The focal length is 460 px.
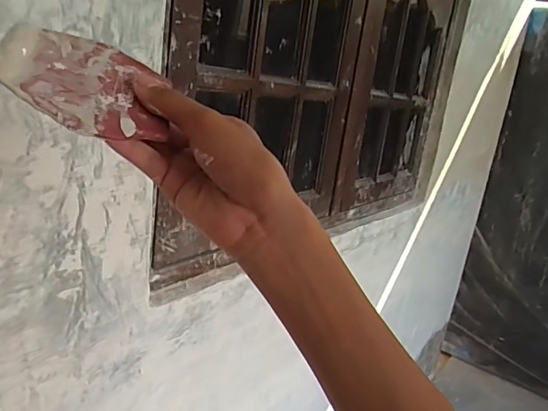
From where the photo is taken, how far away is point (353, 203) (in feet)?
3.628

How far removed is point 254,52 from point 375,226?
0.633 meters

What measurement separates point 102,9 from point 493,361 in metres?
2.585

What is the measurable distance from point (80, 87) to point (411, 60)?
105.8cm

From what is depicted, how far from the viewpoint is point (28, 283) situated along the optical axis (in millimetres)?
478

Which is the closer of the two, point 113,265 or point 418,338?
point 113,265

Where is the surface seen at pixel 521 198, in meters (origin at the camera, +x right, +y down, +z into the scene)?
(1.065, -0.029, 1.948)

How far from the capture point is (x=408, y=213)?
1.347 metres

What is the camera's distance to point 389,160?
122.5 cm

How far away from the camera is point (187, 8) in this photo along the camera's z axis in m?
0.575

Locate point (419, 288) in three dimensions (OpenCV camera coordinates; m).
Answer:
(0.566, 0.320, 1.769)

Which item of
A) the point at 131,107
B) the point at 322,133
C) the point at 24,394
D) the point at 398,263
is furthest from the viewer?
the point at 398,263

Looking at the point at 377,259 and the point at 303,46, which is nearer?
the point at 303,46

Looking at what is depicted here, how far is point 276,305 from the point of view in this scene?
0.877ft

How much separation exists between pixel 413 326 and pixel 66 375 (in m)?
1.565

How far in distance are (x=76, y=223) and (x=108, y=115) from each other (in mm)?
288

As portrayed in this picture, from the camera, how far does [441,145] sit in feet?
4.657

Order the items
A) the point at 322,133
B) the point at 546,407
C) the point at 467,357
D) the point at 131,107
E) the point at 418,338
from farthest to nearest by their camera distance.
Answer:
the point at 467,357
the point at 546,407
the point at 418,338
the point at 322,133
the point at 131,107

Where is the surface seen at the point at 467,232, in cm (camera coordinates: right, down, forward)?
(90.1, 12.4, 211.7)

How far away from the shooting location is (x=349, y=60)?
91.4 cm

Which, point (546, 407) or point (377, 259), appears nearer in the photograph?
point (377, 259)

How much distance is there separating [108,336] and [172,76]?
1.111ft

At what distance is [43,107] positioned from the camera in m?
0.232
